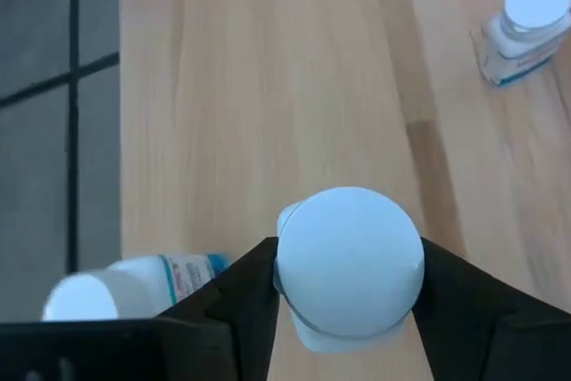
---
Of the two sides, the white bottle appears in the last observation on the right.
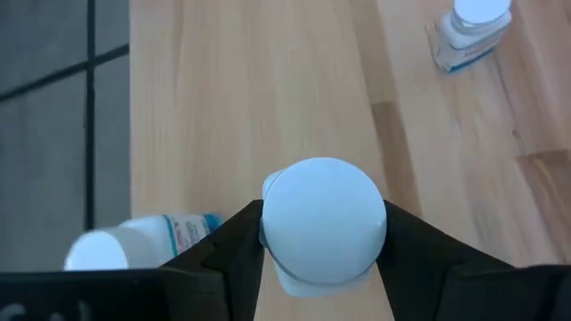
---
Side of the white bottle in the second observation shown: right.
